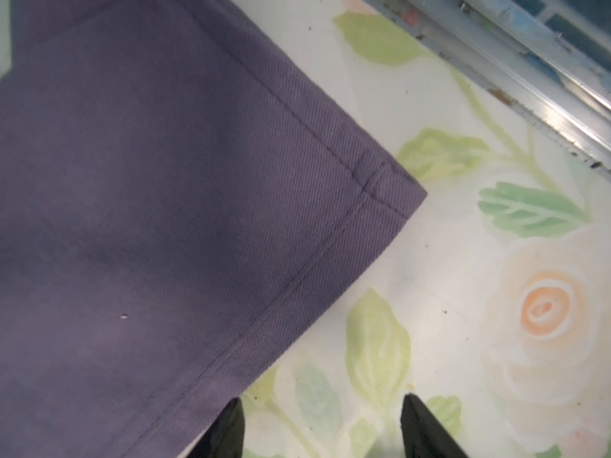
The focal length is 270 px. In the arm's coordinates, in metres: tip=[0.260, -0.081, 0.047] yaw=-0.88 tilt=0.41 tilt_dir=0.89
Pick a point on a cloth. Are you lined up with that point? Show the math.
Cloth: at (161, 200)
Going straight down, the gripper lands at: (321, 357)
Gap right in the image: about -0.074 m
Gap up in the image: about 0.070 m
Image right, in the arm's axes = (cos(yaw), sin(yaw)) = (cos(-0.88), sin(-0.88)) = (0.637, -0.771)
Image up, in the arm's axes = (-sin(yaw), cos(yaw)) = (0.771, 0.637)
Move = gap right * image right + gap up * image up = -0.074 * (0.637, -0.771) + 0.070 * (0.771, 0.637) = (0.007, 0.102) m
New position = tip + move = (0.260, -0.081) + (0.007, 0.102) = (0.267, 0.021) m
Distance to move = sqrt(0.007^2 + 0.102^2) = 0.102 m
Lined up (within 0.02 m)? 0.102 >= 0.02, so no
